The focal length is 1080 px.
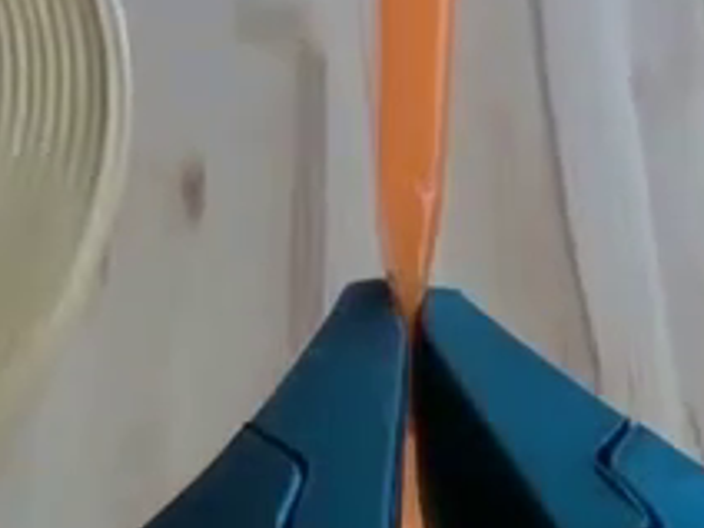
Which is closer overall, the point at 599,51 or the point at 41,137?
the point at 41,137

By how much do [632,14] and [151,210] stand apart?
0.232 m

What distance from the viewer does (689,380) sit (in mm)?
401

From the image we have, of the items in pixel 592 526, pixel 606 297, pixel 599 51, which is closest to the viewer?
pixel 592 526

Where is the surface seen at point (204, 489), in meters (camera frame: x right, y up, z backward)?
(-0.009, -0.014, -0.069)

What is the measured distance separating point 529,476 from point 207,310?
293 mm

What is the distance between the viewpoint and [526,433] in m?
0.078

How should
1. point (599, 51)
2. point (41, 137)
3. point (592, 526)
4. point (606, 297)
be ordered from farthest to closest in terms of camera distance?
point (599, 51), point (606, 297), point (41, 137), point (592, 526)

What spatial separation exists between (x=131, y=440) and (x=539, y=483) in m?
0.280

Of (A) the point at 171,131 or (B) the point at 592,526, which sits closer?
(B) the point at 592,526

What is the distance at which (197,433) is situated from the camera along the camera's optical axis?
0.344 m

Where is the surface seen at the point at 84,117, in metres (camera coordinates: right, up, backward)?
(-0.093, 0.051, -0.370)

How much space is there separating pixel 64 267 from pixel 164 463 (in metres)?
0.070

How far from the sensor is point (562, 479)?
0.071 meters

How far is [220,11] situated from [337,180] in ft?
0.267

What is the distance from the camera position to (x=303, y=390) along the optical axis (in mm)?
84

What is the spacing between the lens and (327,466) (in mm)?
71

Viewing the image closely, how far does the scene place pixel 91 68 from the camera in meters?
0.379

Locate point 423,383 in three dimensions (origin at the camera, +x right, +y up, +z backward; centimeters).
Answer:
(0.6, -1.0, -9.3)

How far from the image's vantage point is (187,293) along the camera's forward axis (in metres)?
0.361

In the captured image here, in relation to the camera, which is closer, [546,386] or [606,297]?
[546,386]

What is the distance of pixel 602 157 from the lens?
430 mm

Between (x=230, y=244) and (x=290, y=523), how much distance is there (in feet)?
1.017
